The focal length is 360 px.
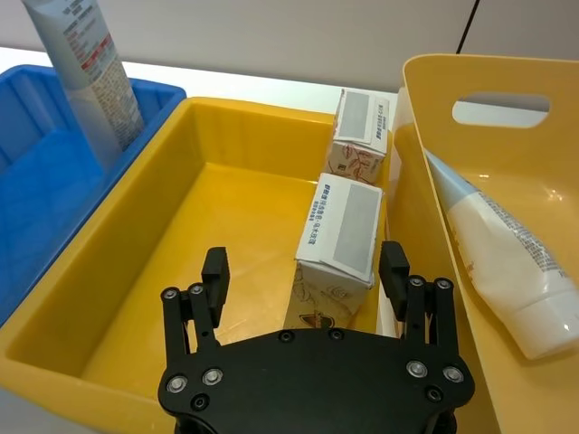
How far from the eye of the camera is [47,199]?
0.997 ft

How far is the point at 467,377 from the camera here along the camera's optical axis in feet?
0.34

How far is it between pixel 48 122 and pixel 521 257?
0.43m

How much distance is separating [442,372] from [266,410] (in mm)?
53

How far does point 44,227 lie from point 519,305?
1.164 ft

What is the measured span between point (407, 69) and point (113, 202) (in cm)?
22.7

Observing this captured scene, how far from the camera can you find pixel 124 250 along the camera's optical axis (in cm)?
23.5

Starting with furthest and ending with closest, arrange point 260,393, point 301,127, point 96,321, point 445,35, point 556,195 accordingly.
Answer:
1. point 445,35
2. point 556,195
3. point 301,127
4. point 96,321
5. point 260,393

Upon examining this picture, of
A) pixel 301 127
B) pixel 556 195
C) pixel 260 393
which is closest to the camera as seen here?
pixel 260 393

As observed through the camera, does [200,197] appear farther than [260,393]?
Yes

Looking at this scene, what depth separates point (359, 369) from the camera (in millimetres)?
105

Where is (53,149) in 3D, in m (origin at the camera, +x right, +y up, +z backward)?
(-0.231, 0.064, -0.343)

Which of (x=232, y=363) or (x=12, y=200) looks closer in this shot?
(x=232, y=363)

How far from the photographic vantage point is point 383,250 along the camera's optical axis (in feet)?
0.56

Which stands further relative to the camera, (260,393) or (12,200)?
(12,200)

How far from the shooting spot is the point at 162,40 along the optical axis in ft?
1.52

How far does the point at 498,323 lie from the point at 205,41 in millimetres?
447

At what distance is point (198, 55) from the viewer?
47.4cm

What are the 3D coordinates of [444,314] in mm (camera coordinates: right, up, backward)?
(60, -39, -139)

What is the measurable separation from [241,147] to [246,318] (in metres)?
0.15

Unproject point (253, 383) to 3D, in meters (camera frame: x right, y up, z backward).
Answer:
(-0.011, -0.049, -0.102)

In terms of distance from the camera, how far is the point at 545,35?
37.3 cm

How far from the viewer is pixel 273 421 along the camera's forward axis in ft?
0.30
